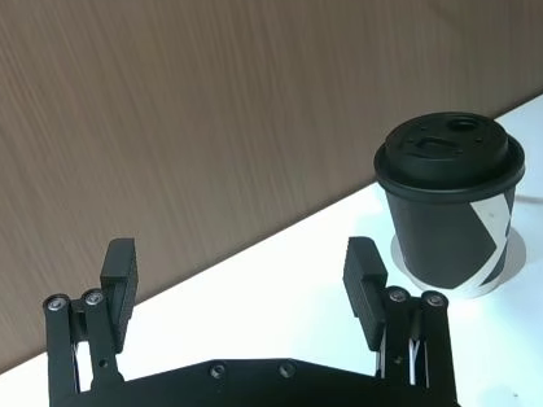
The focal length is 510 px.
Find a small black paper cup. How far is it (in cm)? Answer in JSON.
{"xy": [450, 167], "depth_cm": 29.4}
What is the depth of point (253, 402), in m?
0.118
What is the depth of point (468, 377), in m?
0.287
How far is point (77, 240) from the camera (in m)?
0.388
